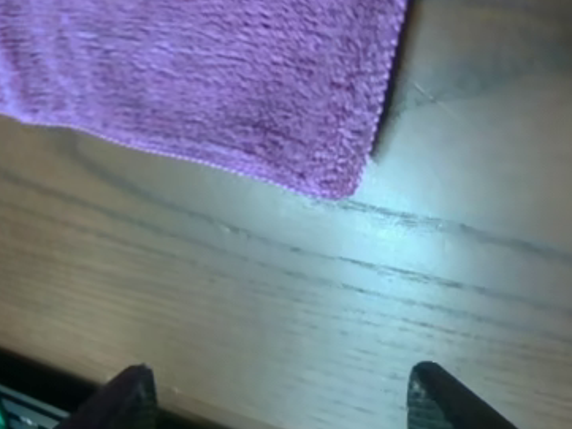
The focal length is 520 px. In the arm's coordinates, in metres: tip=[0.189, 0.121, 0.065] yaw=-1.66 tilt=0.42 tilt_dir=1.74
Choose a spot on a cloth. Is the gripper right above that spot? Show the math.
Cloth: at (190, 43)
Where the gripper would land: (381, 205)
Offset right in the image ≈ -0.064 m
Offset up in the image ≈ 0.043 m
Image right, in the arm's axes = (cos(yaw), sin(yaw)) = (cos(-1.66), sin(-1.66)) = (-0.089, -0.996)
Image up, in the arm's axes = (-sin(yaw), cos(yaw)) = (0.996, -0.089)
Move = offset right * image right + offset up * image up = -0.064 * (-0.089, -0.996) + 0.043 * (0.996, -0.089) = (0.049, 0.060) m
Goal = tip + move = (0.189, 0.121) + (0.049, 0.060) = (0.238, 0.181) m
Distance to move = sqrt(0.049^2 + 0.060^2) = 0.077 m
Lined up (within 0.02 m)? 0.077 >= 0.02, so no
